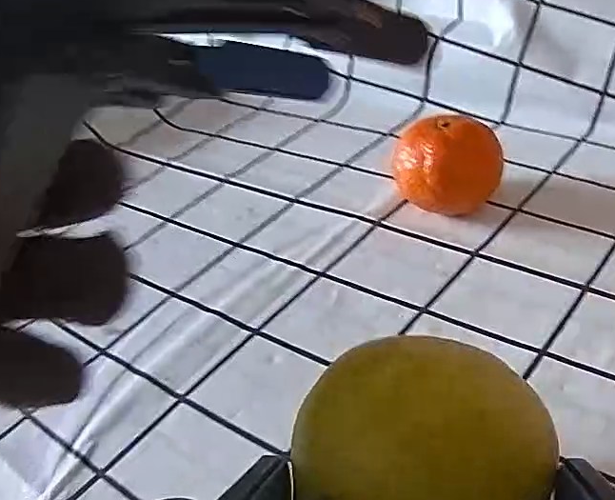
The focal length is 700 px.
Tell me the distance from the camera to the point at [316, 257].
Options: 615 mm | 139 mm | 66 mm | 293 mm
293 mm
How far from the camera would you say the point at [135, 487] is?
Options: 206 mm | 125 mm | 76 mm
206 mm
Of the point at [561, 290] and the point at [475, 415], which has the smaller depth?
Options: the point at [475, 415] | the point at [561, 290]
the point at [475, 415]
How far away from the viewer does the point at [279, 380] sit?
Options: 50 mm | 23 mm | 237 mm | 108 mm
237 mm
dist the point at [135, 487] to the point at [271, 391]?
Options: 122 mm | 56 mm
56 mm
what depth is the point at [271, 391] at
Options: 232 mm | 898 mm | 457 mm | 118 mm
232 mm
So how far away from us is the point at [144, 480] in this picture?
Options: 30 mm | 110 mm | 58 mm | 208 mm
208 mm
